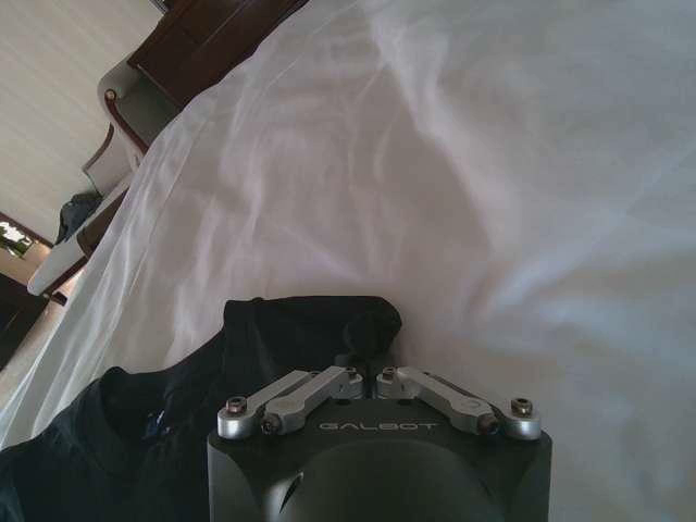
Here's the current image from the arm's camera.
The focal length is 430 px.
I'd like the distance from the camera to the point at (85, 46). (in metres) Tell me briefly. Somewhere near 2.86 metres.
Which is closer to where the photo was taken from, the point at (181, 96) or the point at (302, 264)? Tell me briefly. The point at (302, 264) is closest.
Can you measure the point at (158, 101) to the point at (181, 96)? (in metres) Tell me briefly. Looks like 0.19 metres.
